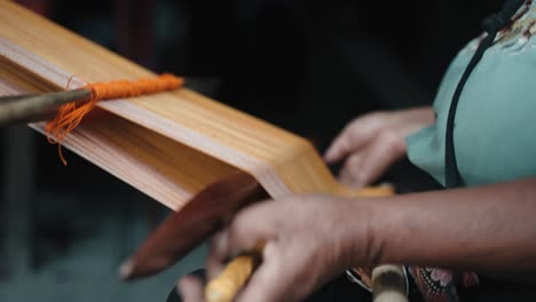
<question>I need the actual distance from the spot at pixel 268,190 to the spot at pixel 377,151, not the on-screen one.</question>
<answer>48.0 cm</answer>
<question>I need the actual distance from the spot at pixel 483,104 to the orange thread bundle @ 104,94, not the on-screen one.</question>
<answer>39.4 cm</answer>
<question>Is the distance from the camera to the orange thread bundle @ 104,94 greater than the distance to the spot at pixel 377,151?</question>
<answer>no</answer>
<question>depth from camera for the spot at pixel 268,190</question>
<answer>84.8 cm</answer>
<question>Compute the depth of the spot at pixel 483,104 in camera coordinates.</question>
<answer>94.3 cm</answer>
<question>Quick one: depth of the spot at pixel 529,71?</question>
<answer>92.7 cm</answer>
